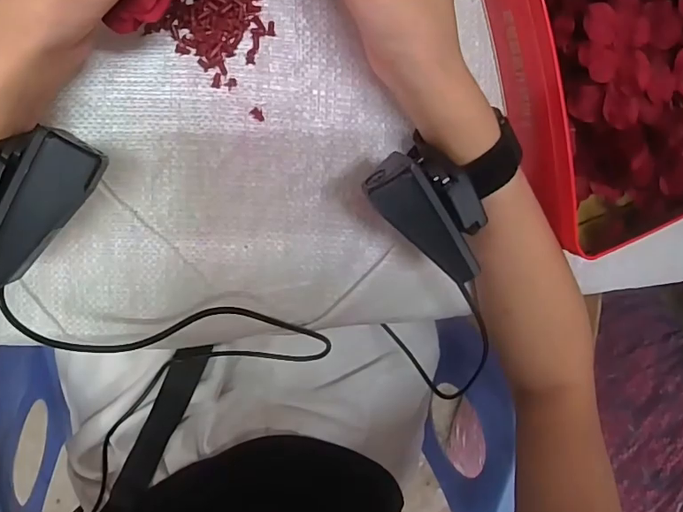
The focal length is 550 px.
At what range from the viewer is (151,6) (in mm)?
201

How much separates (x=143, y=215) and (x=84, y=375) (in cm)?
19.5

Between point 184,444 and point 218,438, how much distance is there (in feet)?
0.093

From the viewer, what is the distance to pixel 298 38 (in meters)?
0.282

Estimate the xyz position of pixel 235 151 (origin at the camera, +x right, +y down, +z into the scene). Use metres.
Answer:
(-0.057, -0.057, 0.287)

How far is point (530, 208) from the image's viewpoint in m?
0.289

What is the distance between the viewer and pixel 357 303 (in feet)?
1.089

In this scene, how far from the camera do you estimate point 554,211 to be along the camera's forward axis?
1.021 ft

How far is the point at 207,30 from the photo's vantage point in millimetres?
259

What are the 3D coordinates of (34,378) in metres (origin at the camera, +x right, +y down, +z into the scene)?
(-0.277, 0.120, 0.439)

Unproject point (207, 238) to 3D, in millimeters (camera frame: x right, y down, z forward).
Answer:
(-74, -10, 295)

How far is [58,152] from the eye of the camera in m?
0.181

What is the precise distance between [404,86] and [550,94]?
0.314ft

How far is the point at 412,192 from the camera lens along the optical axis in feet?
0.830

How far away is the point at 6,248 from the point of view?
0.183 meters
